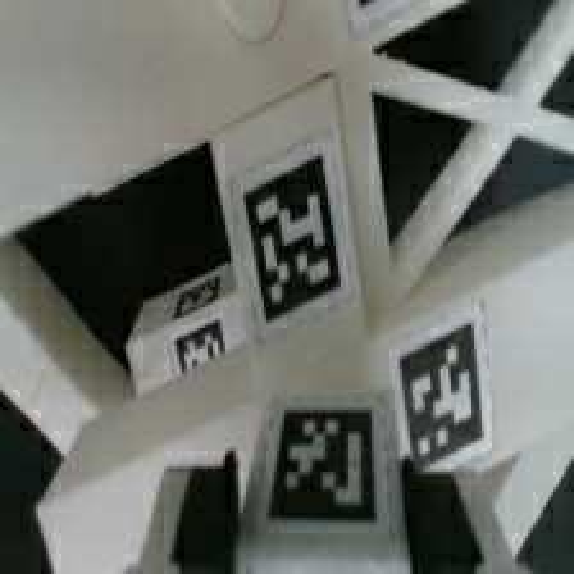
camera-to-surface at (183, 67) distance = 3.8 in
the surface at (37, 78) ↔ the surface at (434, 149) distance = 6.4 in
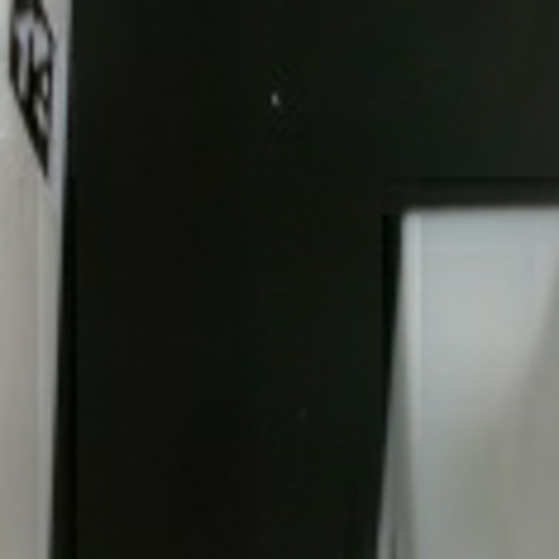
camera-to-surface at (150, 547) distance = 5.3 in
the surface at (64, 188) ↔ the surface at (174, 160) distance = 0.8 in
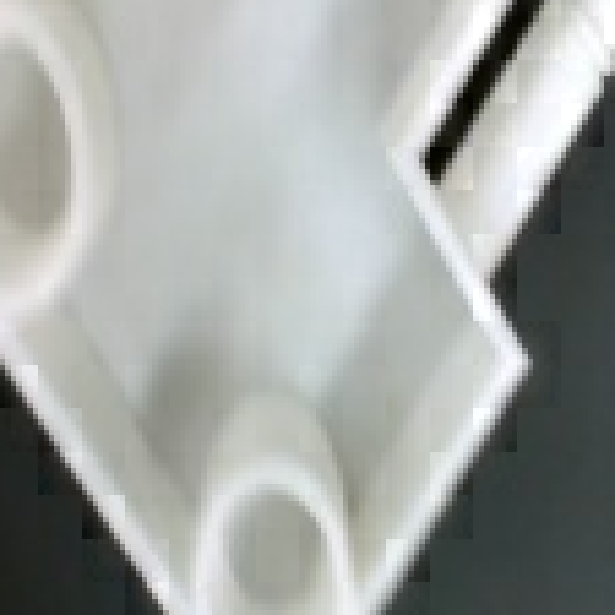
camera-to-surface at (546, 84) distance = 6.6 in
the surface at (231, 95) ↔ the surface at (280, 187) distance = 0.6 in
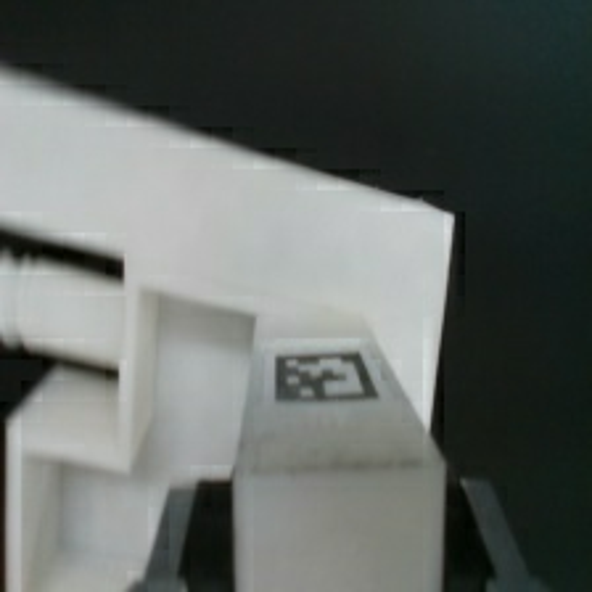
camera-to-surface at (101, 91) distance = 5.5 in
the surface at (286, 125) ↔ the surface at (141, 223) distance = 2.0 in
